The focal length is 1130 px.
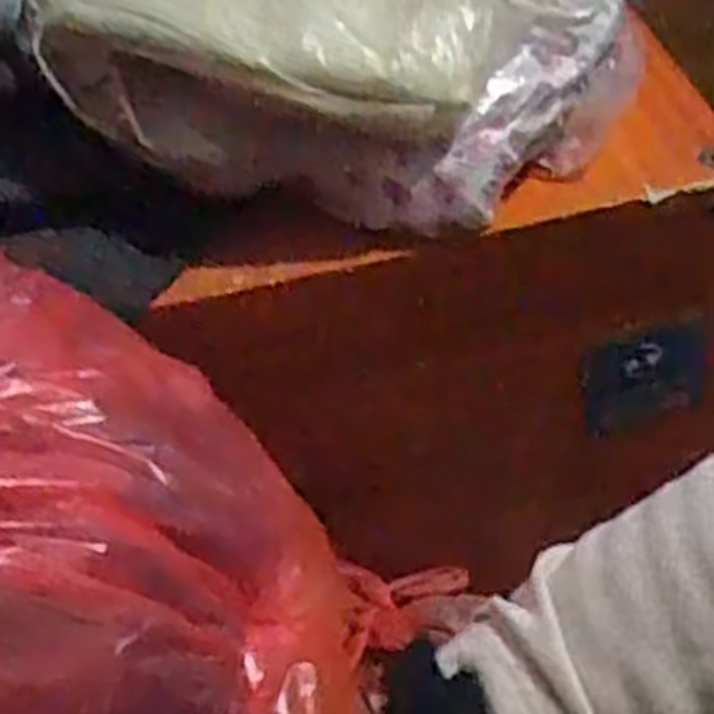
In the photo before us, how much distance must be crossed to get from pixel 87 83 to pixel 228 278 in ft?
0.382

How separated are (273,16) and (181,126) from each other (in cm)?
7.0

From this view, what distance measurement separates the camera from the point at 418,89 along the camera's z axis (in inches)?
20.75

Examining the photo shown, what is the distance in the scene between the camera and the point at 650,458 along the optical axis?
2.231 feet

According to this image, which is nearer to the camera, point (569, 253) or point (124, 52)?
point (124, 52)

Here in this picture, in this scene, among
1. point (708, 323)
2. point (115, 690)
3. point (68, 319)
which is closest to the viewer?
point (115, 690)

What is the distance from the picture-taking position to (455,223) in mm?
575

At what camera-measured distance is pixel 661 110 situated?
1.983 feet

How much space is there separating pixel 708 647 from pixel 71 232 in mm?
384

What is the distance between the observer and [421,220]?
57.4cm

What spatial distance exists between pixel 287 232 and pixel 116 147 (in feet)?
0.308

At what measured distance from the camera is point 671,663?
34.2cm

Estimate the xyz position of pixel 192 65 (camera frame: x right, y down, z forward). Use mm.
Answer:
(-77, -138, 538)

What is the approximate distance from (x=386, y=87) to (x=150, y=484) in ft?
0.716

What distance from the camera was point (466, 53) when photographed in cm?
53.7

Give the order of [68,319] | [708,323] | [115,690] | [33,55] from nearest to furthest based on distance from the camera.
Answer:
[115,690] < [68,319] < [33,55] < [708,323]

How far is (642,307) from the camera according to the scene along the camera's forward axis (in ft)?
2.046

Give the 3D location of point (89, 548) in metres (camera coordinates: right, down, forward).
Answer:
(-0.091, 0.065, 0.395)

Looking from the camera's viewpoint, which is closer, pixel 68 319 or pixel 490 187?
pixel 68 319

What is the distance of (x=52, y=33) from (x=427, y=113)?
18.3cm

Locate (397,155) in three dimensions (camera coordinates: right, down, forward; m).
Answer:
(0.020, -0.099, 0.554)

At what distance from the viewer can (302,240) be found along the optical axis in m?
0.582
